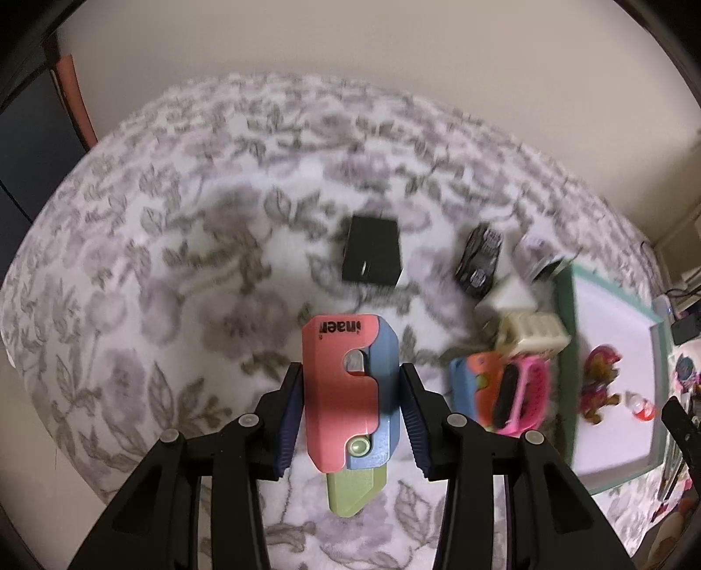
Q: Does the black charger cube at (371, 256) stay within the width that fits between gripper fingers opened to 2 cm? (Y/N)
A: N.
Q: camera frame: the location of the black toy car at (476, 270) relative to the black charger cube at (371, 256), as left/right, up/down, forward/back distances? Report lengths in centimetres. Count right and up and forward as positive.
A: (9.0, -0.6, 1.9)
